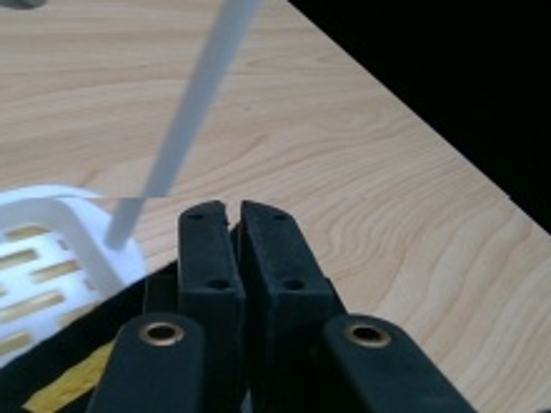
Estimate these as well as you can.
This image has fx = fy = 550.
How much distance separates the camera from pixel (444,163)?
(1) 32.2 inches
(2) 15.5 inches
(2)
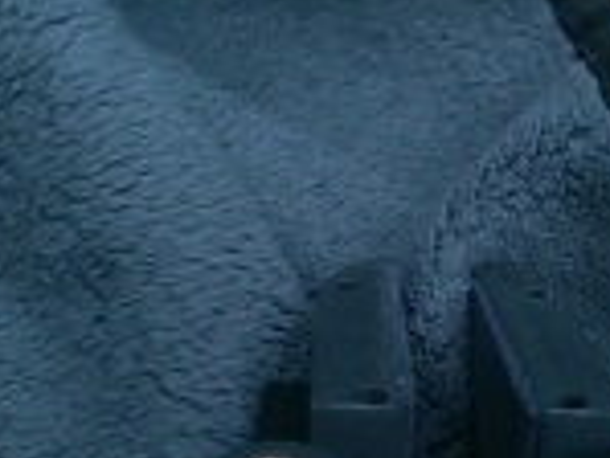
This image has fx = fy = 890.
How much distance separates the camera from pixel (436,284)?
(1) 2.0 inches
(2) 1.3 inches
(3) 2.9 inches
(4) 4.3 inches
(4)
